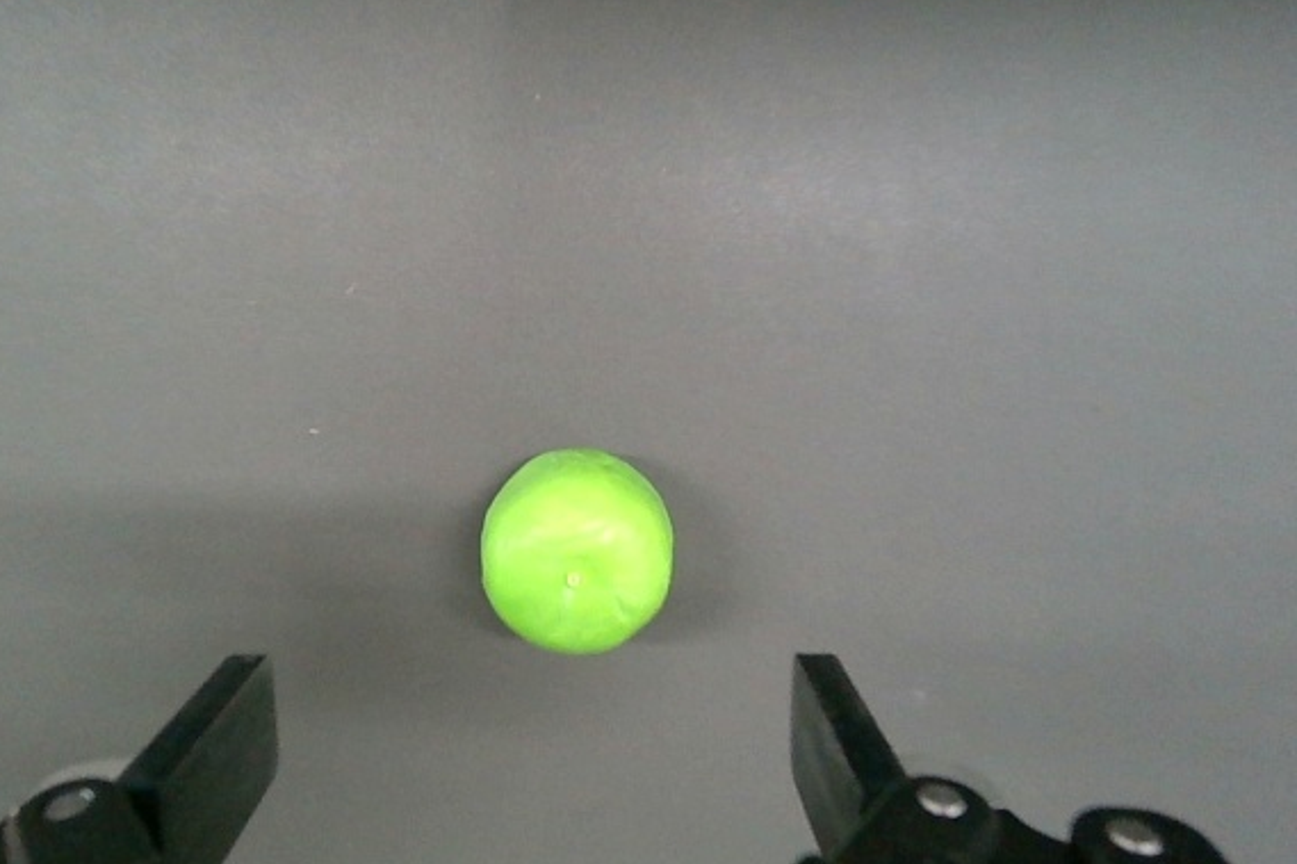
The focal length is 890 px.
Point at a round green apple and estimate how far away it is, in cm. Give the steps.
Pixel: (575, 532)
Endpoints: (576, 450), (576, 653)
Span in the image = 653 - 450 = 203 px
Real span ~ 7.7 cm
Distance = focal length * real span / span in the image = 890 * 7.7 / 203 = 33.8 cm
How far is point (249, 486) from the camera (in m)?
0.39
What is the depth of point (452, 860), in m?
0.40
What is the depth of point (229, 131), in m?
0.38
